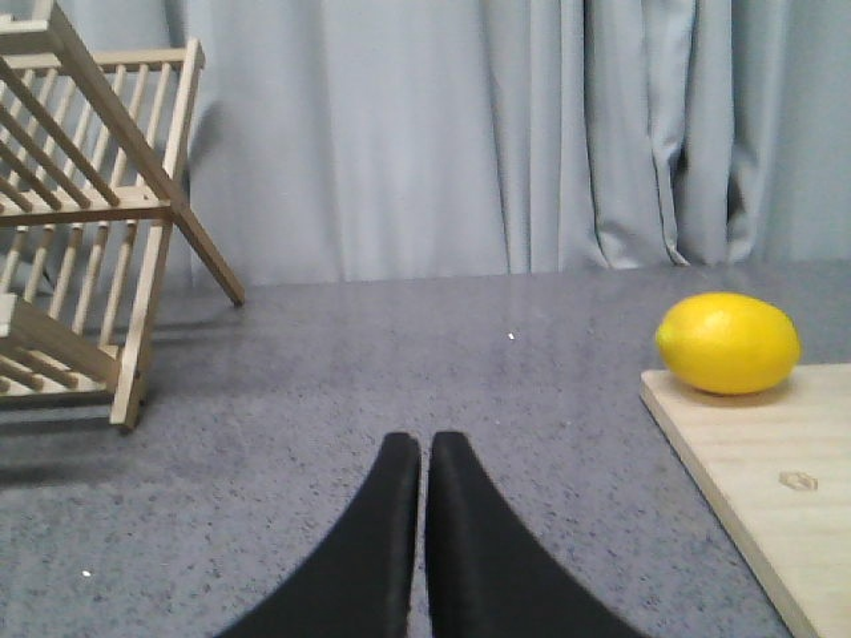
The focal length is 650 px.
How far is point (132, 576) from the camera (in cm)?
31.8
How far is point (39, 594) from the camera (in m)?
0.310
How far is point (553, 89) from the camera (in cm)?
70.1
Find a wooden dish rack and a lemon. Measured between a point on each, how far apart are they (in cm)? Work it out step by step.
Wooden dish rack: at (83, 219), depth: about 52.5 cm
Lemon: at (726, 344), depth: about 38.6 cm
Offset across the image: about 45.7 cm
Depth offset = 52.5 - 38.6 = 13.9 cm
Straight-line distance = sqrt(offset across the image^2 + depth offset^2) = sqrt(45.7^2 + 13.9^2) = 47.8 cm
